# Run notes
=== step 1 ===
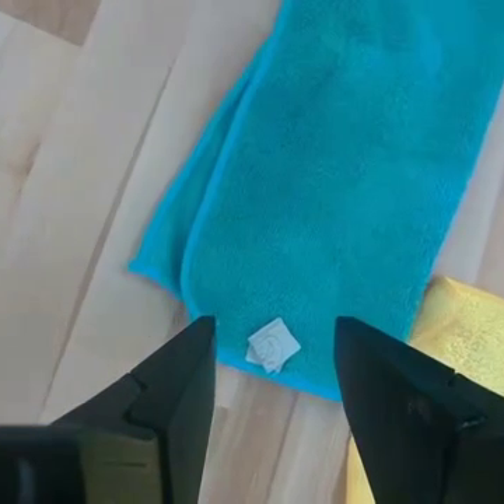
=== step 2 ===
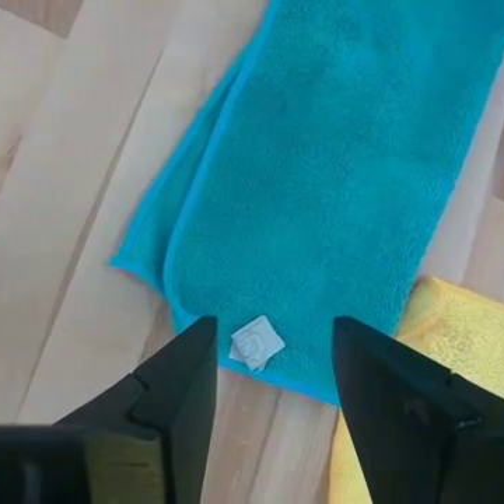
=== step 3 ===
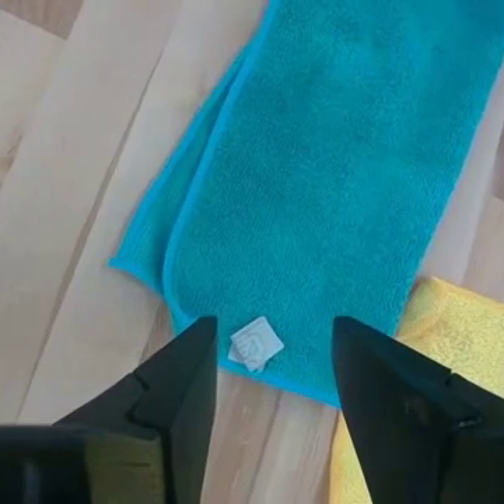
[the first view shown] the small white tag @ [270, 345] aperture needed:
1.0 in.
